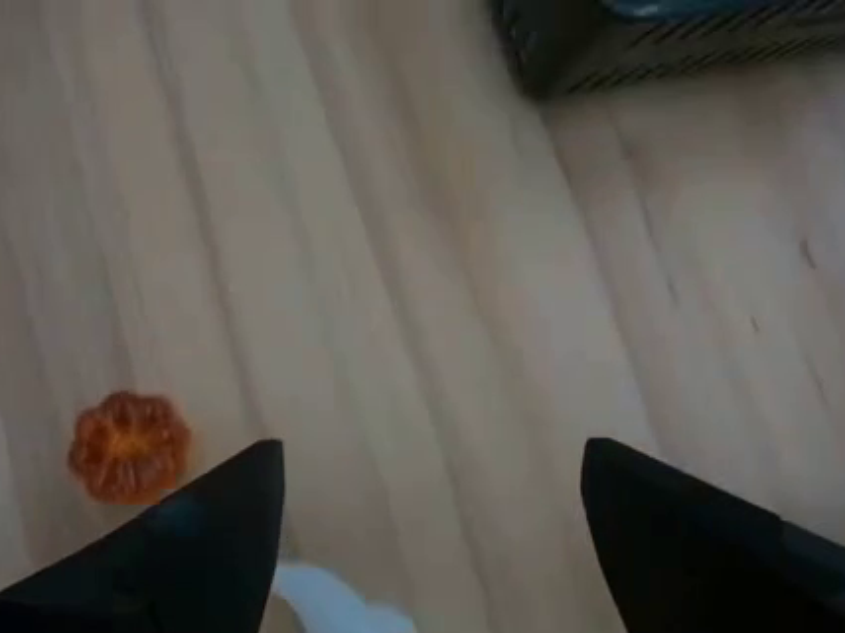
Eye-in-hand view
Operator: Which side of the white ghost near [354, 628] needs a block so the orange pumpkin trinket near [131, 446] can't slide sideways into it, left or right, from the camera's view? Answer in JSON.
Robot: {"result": "left"}
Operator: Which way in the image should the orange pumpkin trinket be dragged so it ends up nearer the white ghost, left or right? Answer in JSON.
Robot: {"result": "right"}
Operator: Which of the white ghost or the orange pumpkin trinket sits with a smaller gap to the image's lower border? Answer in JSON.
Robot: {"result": "the white ghost"}
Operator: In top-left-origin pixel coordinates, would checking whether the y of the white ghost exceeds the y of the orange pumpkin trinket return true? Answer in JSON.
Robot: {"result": "yes"}
